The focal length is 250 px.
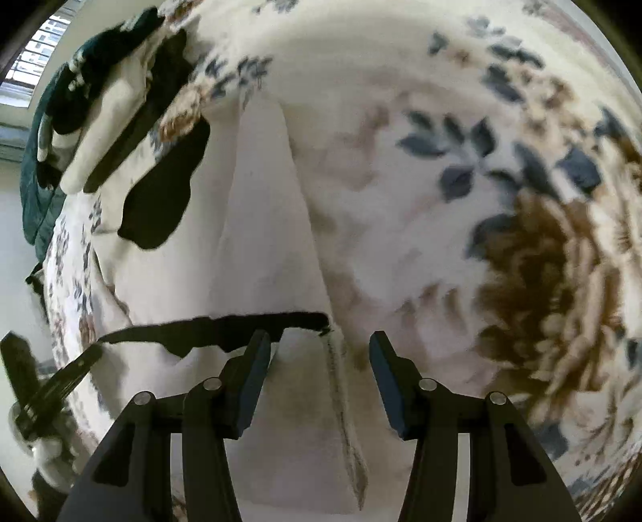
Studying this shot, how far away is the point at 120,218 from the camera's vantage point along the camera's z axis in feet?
0.874

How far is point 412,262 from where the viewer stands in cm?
14.1

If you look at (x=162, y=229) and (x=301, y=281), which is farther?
(x=162, y=229)

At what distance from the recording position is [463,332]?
0.127m

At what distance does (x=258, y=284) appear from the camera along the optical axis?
0.540ft

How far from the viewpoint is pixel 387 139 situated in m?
0.146

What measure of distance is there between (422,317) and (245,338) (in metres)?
0.120

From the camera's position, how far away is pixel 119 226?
0.266 m

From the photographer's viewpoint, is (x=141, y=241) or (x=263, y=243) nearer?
(x=263, y=243)

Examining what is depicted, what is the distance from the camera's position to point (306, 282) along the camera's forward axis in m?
0.151

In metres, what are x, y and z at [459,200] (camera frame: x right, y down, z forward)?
(0.087, -0.044, 0.130)

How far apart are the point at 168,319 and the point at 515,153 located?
1.067 ft

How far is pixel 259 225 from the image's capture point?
16.2 centimetres

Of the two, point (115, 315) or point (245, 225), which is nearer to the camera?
point (245, 225)

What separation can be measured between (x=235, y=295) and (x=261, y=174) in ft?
0.292

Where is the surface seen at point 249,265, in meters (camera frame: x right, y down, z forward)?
(-0.048, -0.004, 0.168)

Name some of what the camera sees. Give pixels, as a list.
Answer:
- dark green cover [36, 192]

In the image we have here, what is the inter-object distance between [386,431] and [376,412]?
0.018 meters
